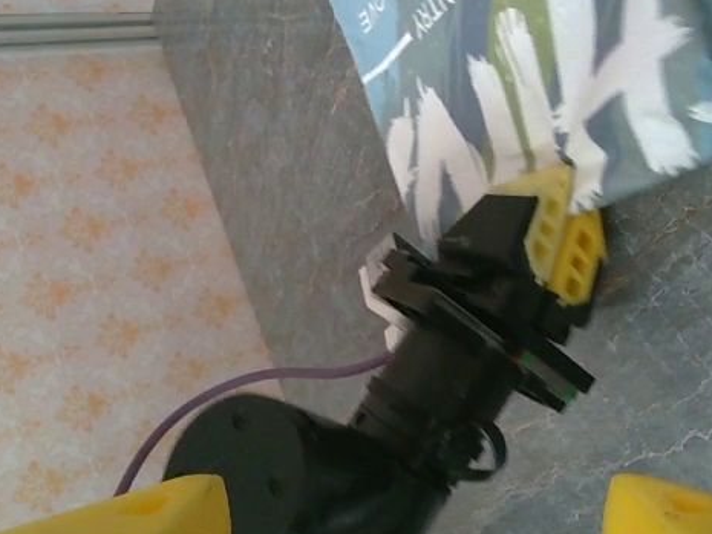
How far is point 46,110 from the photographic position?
0.804 meters

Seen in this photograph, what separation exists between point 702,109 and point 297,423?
17.8 cm

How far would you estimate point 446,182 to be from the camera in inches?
13.30

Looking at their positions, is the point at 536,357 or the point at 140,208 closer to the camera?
the point at 536,357

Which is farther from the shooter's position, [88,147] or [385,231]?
[88,147]

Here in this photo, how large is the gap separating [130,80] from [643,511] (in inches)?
35.66

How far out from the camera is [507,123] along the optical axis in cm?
29.3

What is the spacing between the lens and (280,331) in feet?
2.406

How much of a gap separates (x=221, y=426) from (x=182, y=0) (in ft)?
2.125

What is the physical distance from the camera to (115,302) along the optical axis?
784 mm

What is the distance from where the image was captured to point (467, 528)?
48.3 cm

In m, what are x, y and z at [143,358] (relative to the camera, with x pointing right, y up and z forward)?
(-0.267, -0.116, 0.781)

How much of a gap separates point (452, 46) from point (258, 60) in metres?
0.330

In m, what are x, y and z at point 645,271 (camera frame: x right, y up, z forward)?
(0.141, -0.002, 0.280)

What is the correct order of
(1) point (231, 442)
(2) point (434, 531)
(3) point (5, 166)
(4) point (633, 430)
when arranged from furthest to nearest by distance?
(3) point (5, 166)
(2) point (434, 531)
(4) point (633, 430)
(1) point (231, 442)

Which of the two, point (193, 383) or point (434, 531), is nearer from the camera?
point (434, 531)

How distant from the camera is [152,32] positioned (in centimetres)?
86.0

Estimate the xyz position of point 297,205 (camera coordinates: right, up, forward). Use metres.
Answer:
(-0.056, 0.060, 0.597)

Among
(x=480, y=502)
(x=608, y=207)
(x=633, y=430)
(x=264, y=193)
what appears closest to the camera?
(x=608, y=207)

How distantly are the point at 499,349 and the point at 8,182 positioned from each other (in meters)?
0.723

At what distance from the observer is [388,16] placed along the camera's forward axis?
0.338 metres

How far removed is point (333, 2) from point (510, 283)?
0.236 m

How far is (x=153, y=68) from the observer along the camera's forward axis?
0.877 m
